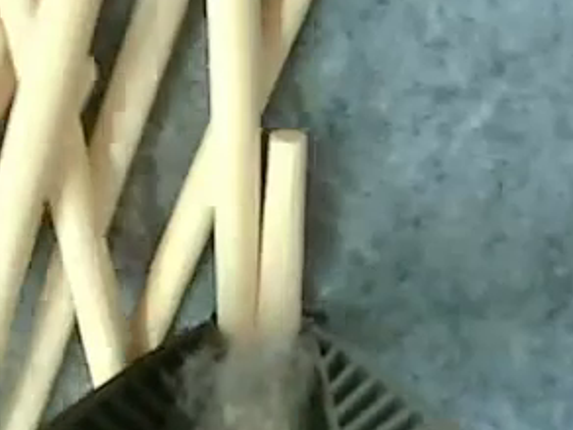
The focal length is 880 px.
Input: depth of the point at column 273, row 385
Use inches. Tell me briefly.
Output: 4.6 inches, roughly.
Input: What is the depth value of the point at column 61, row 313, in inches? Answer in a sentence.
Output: That's 4.8 inches.
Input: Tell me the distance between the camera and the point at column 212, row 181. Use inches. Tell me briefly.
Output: About 4.4 inches.
